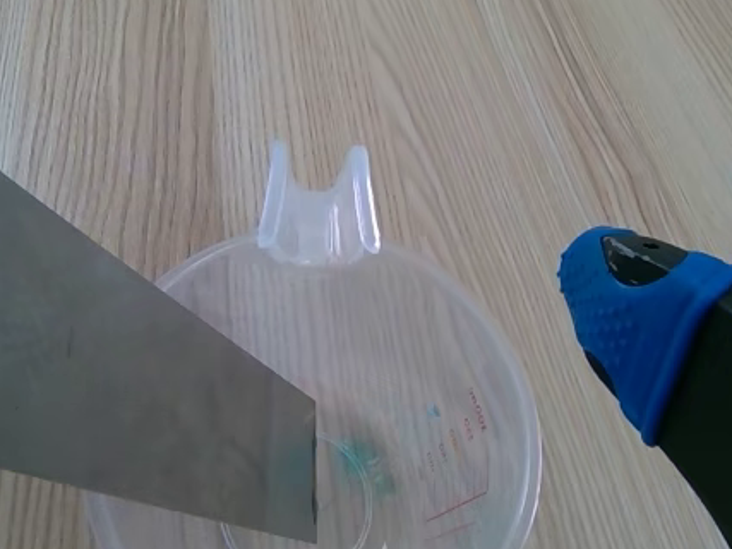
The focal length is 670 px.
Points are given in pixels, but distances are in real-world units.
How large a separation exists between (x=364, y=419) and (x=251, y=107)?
14.9 centimetres

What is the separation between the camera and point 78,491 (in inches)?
8.47

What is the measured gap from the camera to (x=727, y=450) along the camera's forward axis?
0.08m

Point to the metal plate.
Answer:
(90, 374)

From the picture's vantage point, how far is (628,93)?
0.33 metres

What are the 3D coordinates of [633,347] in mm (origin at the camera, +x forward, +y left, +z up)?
(97, -38, -10)

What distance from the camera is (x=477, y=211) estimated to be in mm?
286

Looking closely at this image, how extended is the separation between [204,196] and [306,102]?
6.8cm

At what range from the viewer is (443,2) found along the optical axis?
0.35 meters

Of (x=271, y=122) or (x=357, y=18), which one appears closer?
(x=271, y=122)

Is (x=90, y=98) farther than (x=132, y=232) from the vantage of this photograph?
Yes

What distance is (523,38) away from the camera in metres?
0.34

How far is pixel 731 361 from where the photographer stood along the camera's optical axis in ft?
0.27

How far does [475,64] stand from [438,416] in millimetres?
182

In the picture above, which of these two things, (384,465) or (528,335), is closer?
(384,465)

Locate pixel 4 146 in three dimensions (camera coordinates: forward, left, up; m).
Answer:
(0.270, 0.150, 0.053)

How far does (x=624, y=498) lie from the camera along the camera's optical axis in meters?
0.23

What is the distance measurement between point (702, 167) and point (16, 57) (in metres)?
0.32
